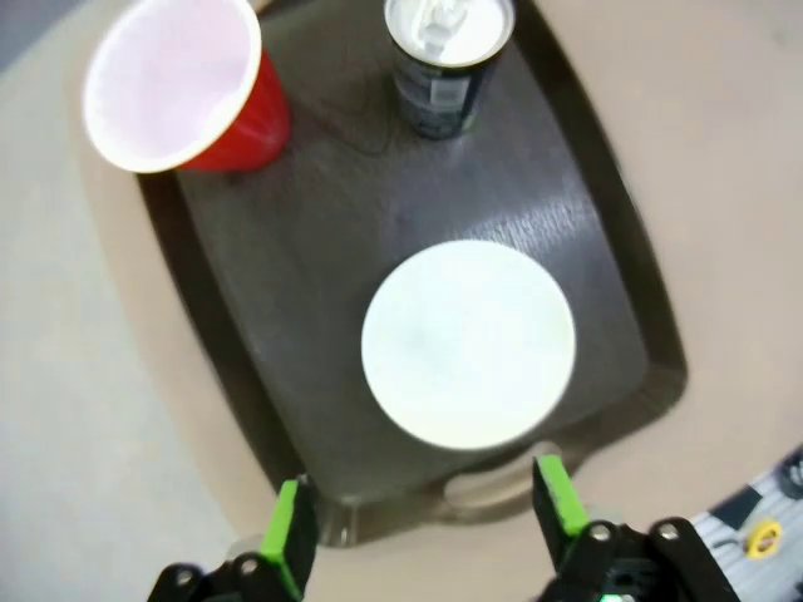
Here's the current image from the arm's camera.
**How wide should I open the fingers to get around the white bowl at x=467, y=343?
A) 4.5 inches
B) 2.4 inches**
A

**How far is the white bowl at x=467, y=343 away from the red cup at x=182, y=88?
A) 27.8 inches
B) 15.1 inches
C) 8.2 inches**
C

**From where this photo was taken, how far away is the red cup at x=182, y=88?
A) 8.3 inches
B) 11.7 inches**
A

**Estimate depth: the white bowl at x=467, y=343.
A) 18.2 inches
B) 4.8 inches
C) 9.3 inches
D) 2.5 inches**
C

